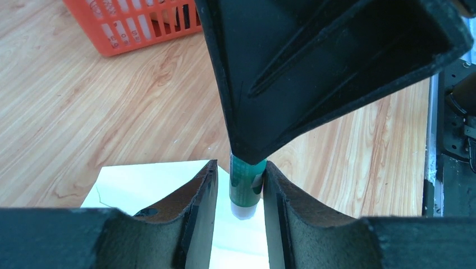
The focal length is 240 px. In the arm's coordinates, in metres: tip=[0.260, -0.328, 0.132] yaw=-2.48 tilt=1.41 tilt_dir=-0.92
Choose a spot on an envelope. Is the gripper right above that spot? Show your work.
Envelope: pixel (131, 186)
Going straight down, the gripper lands at: (240, 165)
Gap right in the image ≈ -0.107 m
Gap up in the image ≈ 0.021 m, after correcting for the viewing angle (in raw pixels, the point is below the landing spot)
Image right, in the arm's axes = (cos(yaw), sin(yaw)) = (cos(-2.48), sin(-2.48)) = (-0.789, -0.614)
Image up, in the arm's axes = (-sin(yaw), cos(yaw)) = (0.614, -0.789)
Move = gap right · image right + gap up · image up = -0.107 · (-0.789, -0.614) + 0.021 · (0.614, -0.789) = (0.097, 0.049) m
Goal = tip + move = (0.260, -0.328) + (0.097, 0.049) = (0.357, -0.279) m
Distance to move = √(0.097² + 0.049²) = 0.109 m
Lined up (within 0.02 m)? 0.109 ≥ 0.02, so no
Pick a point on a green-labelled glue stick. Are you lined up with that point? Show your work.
Green-labelled glue stick: pixel (245, 173)
Going straight down, the gripper lands at: (240, 165)
Gap right in the image ≈ 0.001 m
Gap up in the image ≈ -0.016 m
Image right, in the arm's axes = (cos(yaw), sin(yaw)) = (cos(-2.48), sin(-2.48)) = (-0.789, -0.614)
Image up, in the arm's axes = (-sin(yaw), cos(yaw)) = (0.614, -0.789)
Move = gap right · image right + gap up · image up = 0.001 · (-0.789, -0.614) + (-0.016) · (0.614, -0.789) = (-0.011, 0.012) m
Goal = tip + move = (0.260, -0.328) + (-0.011, 0.012) = (0.249, -0.316) m
Distance to move = √((-0.011)² + 0.012²) = 0.016 m
Lined up (within 0.02 m)? 0.016 < 0.02, so yes
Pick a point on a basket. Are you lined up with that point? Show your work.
Basket: pixel (124, 24)
Going straight down, the gripper lands at: (240, 165)
Gap right in the image ≈ -0.139 m
Gap up in the image ≈ 0.204 m
Image right, in the arm's axes = (cos(yaw), sin(yaw)) = (cos(-2.48), sin(-2.48)) = (-0.789, -0.614)
Image up, in the arm's axes = (-sin(yaw), cos(yaw)) = (0.614, -0.789)
Move = gap right · image right + gap up · image up = -0.139 · (-0.789, -0.614) + 0.204 · (0.614, -0.789) = (0.235, -0.076) m
Goal = tip + move = (0.260, -0.328) + (0.235, -0.076) = (0.495, -0.404) m
Distance to move = √(0.235² + (-0.076)²) = 0.247 m
Lined up (within 0.02 m)? 0.247 ≥ 0.02, so no
